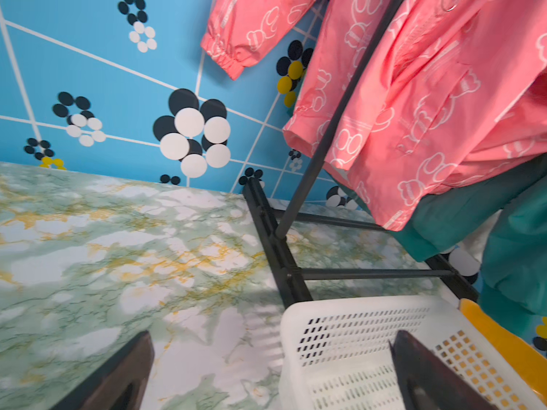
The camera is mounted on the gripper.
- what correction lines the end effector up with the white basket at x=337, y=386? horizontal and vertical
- right 3.8 inches and down 10.9 inches
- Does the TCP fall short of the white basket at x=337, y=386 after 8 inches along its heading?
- nope
